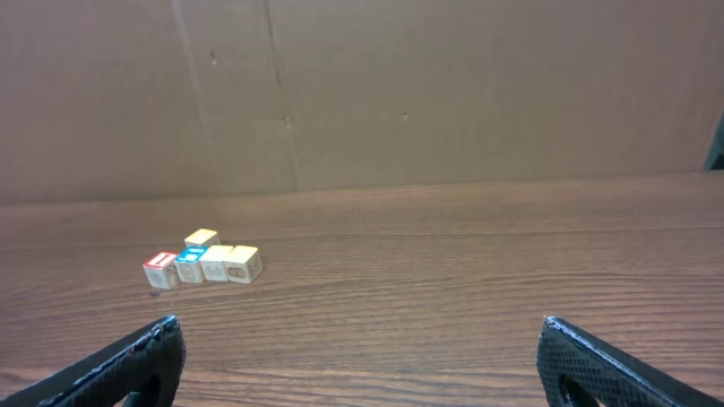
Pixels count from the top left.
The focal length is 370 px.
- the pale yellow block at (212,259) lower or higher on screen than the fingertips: higher
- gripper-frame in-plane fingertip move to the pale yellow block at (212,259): 17 cm left, 16 cm down
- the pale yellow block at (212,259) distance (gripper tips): 37 cm
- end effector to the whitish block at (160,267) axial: 27 cm
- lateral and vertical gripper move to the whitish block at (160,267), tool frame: 23 cm left, 17 cm down
